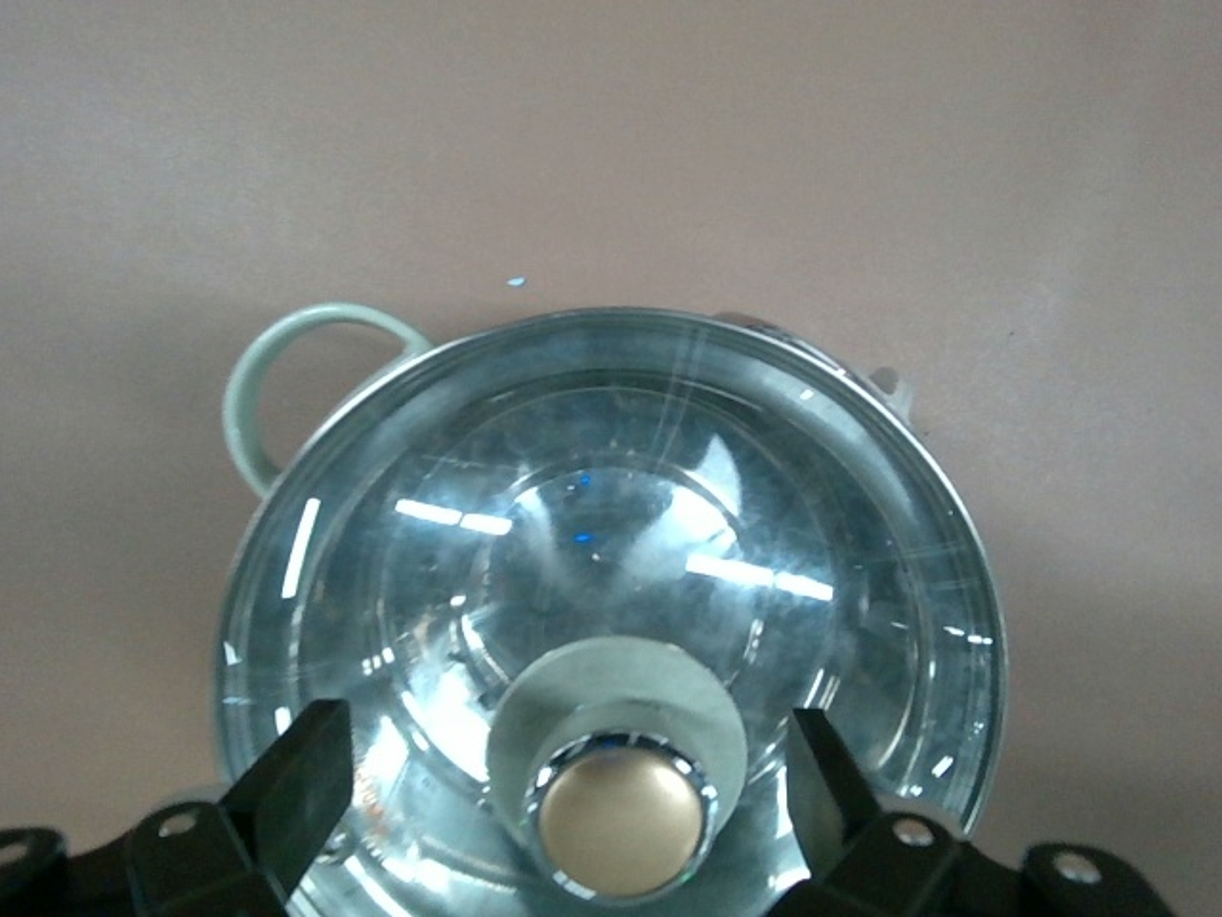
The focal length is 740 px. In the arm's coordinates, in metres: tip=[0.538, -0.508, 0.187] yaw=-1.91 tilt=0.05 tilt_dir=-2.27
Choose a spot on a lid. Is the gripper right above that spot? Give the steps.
Lid: at (673, 478)
Going straight down, the gripper lands at: (570, 746)
Offset right in the image ≈ 0.042 m
Offset up in the image ≈ 0.040 m
Image right, in the arm's axes = (cos(yaw), sin(yaw)) = (cos(-1.91), sin(-1.91)) = (-0.333, -0.943)
Image up, in the arm's axes = (-sin(yaw), cos(yaw)) = (0.943, -0.333)
Move = offset right × image right + offset up × image up = 0.042 × (-0.333, -0.943) + 0.040 × (0.943, -0.333) = (0.024, -0.053) m
New position = tip + move = (0.538, -0.508) + (0.024, -0.053) = (0.562, -0.561) m
Length of the move = √(0.024² + (-0.053)²) = 0.058 m
Lined up (within 0.02 m)? 0.058 ≥ 0.02, so no
